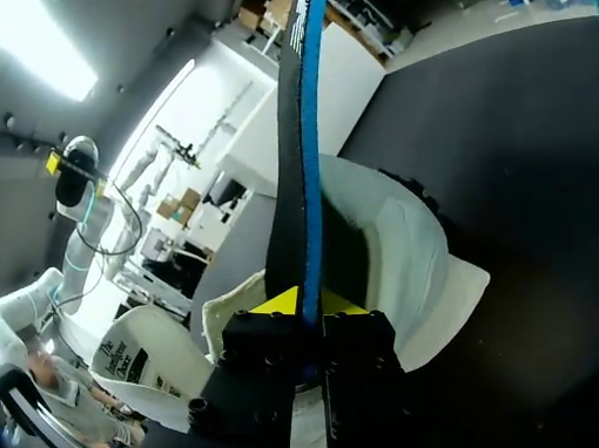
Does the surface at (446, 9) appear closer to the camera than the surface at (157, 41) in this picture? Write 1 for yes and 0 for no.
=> 1
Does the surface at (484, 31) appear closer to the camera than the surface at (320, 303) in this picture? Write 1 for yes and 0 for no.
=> 0
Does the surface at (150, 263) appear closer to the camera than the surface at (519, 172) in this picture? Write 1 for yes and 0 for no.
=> 0
